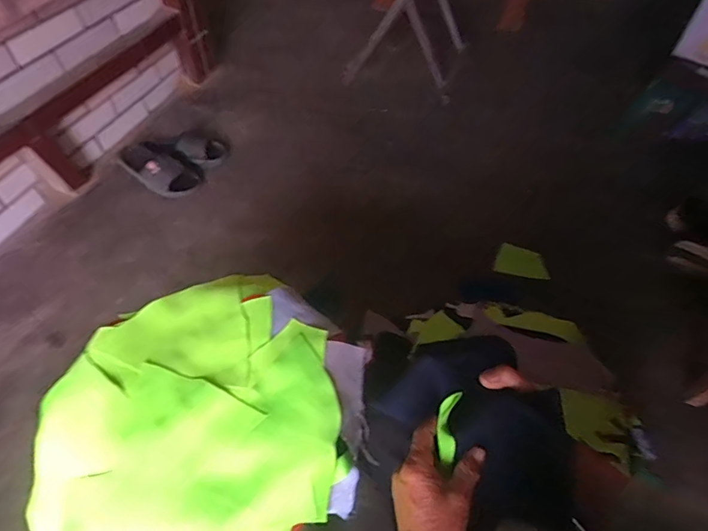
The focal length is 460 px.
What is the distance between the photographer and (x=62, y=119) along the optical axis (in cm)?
134.7

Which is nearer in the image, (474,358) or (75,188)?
(474,358)

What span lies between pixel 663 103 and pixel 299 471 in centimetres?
150.8

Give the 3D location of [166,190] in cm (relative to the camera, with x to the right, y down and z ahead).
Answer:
(-58.2, -23.1, 141.3)

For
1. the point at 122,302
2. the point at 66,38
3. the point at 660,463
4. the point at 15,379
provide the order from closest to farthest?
the point at 660,463 → the point at 15,379 → the point at 122,302 → the point at 66,38

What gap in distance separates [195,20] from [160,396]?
167.9cm

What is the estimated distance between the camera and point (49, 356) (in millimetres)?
1023

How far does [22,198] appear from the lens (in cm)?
123.7

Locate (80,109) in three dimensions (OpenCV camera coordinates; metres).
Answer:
(-0.843, -0.481, 1.408)

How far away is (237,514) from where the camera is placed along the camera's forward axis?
1.469ft

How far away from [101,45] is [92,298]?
82.8 centimetres

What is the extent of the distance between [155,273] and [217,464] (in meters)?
0.838

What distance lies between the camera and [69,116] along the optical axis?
4.513ft

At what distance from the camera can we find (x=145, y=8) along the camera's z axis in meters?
1.531

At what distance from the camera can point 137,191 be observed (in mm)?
1380

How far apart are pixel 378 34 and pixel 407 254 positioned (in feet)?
3.741

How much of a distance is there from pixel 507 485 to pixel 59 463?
0.457 m

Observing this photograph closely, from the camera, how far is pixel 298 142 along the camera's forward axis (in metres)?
1.863

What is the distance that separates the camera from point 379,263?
61.83 inches

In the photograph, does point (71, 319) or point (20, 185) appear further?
point (20, 185)

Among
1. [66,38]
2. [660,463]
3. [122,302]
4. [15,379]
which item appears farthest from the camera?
[66,38]

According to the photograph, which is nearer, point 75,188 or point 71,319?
point 71,319

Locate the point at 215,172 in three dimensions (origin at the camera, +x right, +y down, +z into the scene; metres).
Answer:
(-0.455, -0.306, 1.505)
